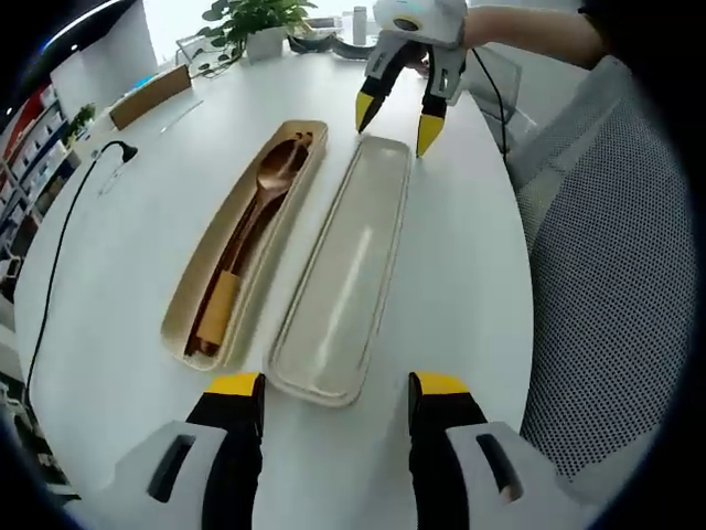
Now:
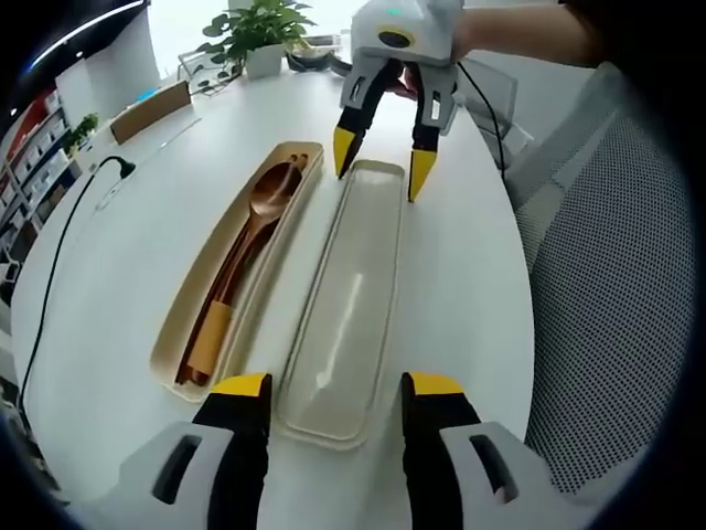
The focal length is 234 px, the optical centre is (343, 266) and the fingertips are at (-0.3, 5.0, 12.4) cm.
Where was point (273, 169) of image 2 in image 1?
[279, 146]
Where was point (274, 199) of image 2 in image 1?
[281, 174]
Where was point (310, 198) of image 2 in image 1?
[316, 173]
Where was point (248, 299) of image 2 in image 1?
[257, 270]
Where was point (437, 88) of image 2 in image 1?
[446, 67]
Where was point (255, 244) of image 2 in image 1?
[263, 217]
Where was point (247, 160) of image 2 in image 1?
[250, 142]
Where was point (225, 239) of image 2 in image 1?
[233, 213]
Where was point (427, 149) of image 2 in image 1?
[435, 115]
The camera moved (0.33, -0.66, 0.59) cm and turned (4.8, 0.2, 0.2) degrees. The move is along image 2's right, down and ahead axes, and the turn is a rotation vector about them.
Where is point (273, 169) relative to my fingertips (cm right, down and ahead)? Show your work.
Same point in image 1: (279, 146)
Lens distortion: too large to triangulate
Estimated depth ≈ 18.2 cm
Right of the camera ≈ -6.1 cm
Down from the camera ≈ -8.3 cm
Offset = (right, down, depth) − fingertips = (-6.1, -8.3, 18.2) − (-0.3, 5.0, 12.4) = (-5.8, -13.3, 5.8) cm
If I closed now, would that point be between the fingertips? no
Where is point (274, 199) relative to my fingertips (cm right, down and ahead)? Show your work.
Same point in image 1: (281, 174)
Lens distortion: small
With the camera's turn undone = (281, 174) rotated by (-4.8, -0.2, -0.2) degrees = (282, 196)
Shift in x = 282 − 274 = 8 px, too small to triangulate
Estimated depth ≈ 16.6 cm
Right of the camera ≈ -5.3 cm
Down from the camera ≈ -5.1 cm
Offset = (right, down, depth) − fingertips = (-5.3, -5.1, 16.6) − (-0.3, 5.0, 12.4) = (-5.0, -10.1, 4.2) cm
If I closed now, would that point be between the fingertips? no
